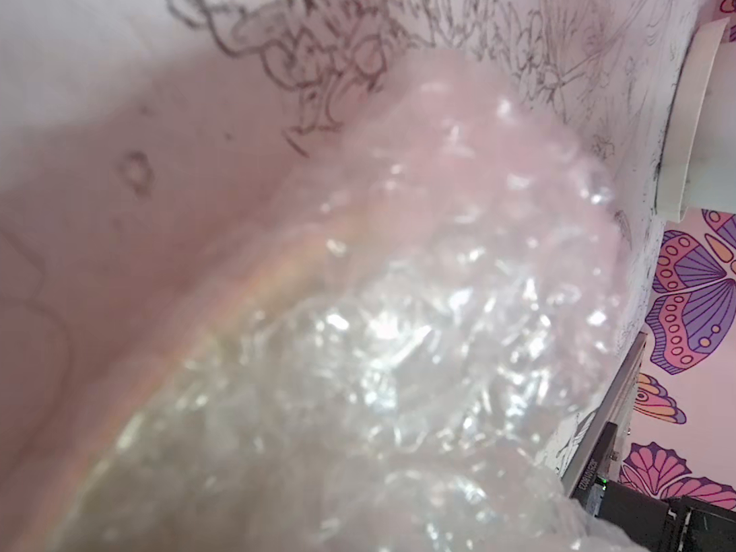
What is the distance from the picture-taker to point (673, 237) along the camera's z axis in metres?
0.567

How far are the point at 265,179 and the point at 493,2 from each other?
0.073m

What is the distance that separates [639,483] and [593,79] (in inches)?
26.57

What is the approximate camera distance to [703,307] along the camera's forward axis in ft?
1.853

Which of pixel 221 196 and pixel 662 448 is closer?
pixel 221 196

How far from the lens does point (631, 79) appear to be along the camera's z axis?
211 millimetres

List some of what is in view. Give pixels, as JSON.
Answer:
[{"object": "bubble wrap", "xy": [407, 343]}]

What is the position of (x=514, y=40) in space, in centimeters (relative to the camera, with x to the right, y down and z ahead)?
(3.6, -5.4, 11.5)

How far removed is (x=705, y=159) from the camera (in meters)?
0.371

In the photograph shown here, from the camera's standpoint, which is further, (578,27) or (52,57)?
(578,27)

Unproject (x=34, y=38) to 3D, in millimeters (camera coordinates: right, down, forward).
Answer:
(-30, -20, 42)

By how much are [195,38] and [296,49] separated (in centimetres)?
1.5

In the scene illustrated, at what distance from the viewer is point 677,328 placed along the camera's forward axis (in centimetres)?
58.7

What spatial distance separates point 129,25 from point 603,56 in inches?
7.02

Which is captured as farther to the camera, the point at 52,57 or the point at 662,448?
the point at 662,448

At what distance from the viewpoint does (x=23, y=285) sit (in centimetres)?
4.4

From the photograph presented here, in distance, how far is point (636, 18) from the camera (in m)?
0.196

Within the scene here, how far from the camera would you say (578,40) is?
15.2 centimetres
